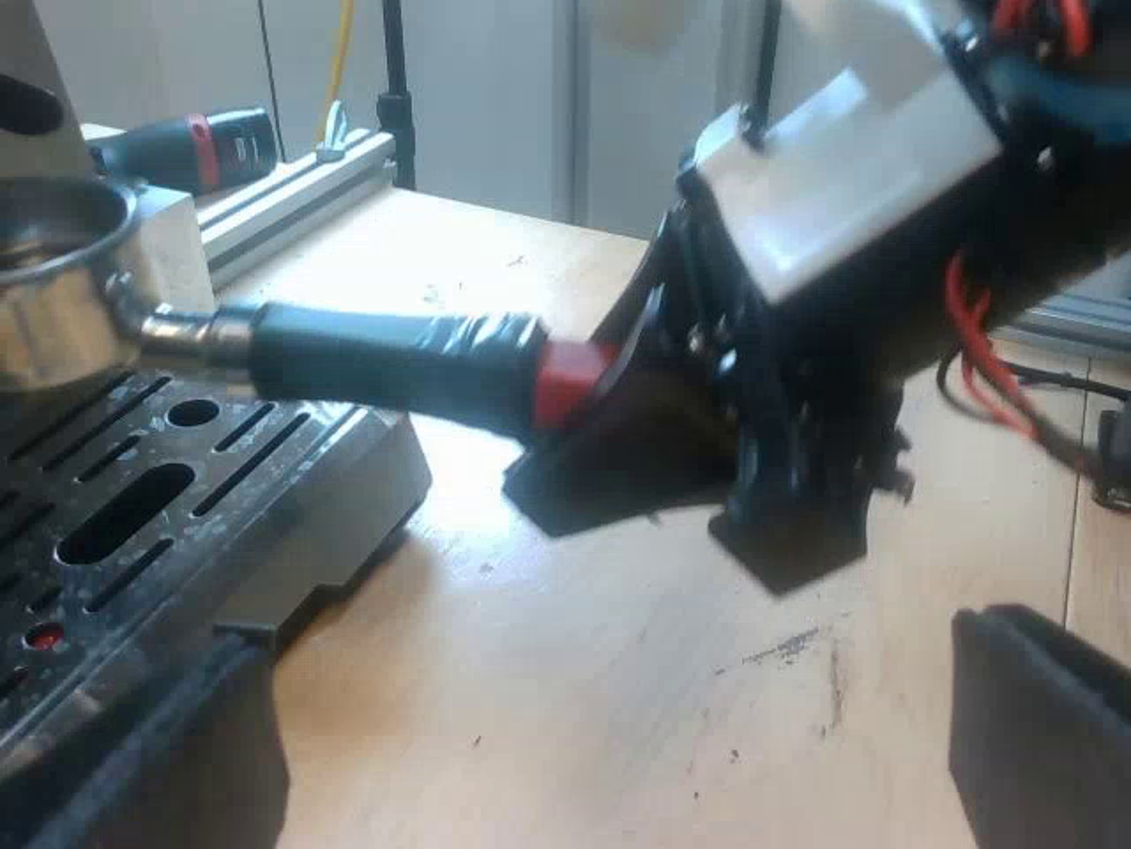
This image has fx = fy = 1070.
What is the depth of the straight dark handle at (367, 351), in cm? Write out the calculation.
Actual size ≈ 7.1 cm
Edge pixels: (254, 334), (535, 377)
Apparent size = sqrt((535 - 254)^2 + (377 - 334)^2) = 284 px
Depth = focal length * actual size / apparent size = 1070 * 7.1 / 284 = 26.8 cm
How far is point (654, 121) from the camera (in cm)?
127.1
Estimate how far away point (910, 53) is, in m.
0.195
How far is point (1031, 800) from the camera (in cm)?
10.2
